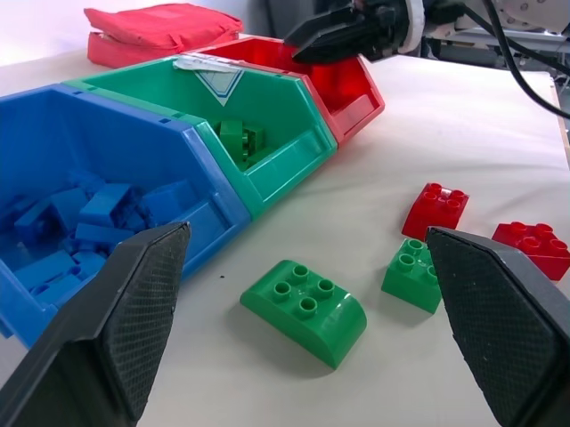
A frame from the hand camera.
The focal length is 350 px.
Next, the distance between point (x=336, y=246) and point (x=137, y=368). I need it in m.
0.191 metres
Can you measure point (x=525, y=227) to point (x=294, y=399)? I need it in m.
0.185 metres
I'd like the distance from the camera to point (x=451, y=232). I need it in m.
0.092 metres
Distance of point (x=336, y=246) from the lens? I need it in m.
0.246 metres
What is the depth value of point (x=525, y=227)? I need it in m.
0.230 metres
